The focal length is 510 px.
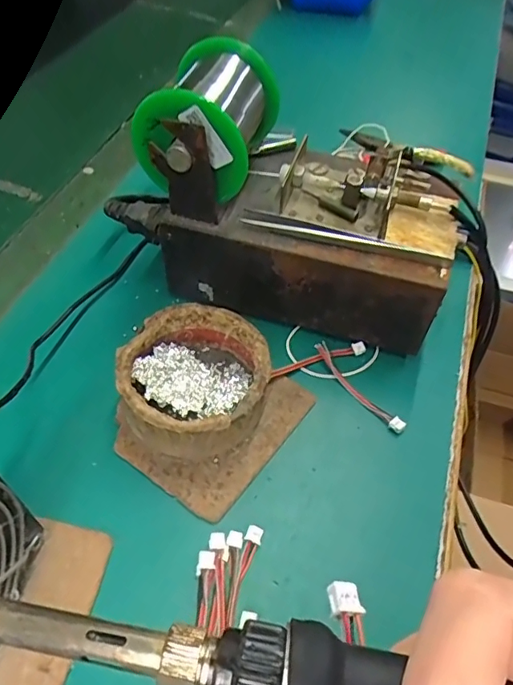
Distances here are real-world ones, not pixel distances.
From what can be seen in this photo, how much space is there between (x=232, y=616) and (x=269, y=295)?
7.46 inches

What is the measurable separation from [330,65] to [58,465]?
3.470 feet

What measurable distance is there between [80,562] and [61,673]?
0.153ft

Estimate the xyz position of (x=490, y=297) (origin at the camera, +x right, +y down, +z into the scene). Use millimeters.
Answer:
(186, -36, 404)

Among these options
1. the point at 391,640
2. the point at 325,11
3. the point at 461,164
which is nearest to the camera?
the point at 391,640

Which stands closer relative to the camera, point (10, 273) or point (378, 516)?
point (378, 516)

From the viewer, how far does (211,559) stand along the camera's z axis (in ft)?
0.821

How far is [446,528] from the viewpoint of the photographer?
0.906ft

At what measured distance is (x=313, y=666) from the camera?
0.103 meters

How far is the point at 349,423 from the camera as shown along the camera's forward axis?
31.2cm

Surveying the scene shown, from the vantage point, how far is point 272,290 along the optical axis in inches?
13.11

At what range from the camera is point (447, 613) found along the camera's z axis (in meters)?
0.099

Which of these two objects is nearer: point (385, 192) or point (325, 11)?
point (385, 192)

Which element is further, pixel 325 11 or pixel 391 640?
pixel 325 11

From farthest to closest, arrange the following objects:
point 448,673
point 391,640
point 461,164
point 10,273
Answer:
point 461,164 > point 10,273 > point 391,640 > point 448,673

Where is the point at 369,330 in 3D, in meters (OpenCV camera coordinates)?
(0.074, -0.008, 0.333)

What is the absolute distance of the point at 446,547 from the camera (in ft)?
0.884

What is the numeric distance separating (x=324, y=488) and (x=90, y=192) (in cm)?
31.8

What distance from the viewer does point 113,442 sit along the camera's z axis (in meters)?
0.294

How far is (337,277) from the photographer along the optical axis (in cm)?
30.6

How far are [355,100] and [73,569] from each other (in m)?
1.116

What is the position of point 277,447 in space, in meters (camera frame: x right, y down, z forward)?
(0.012, 0.061, 0.296)

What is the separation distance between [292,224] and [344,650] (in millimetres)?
244
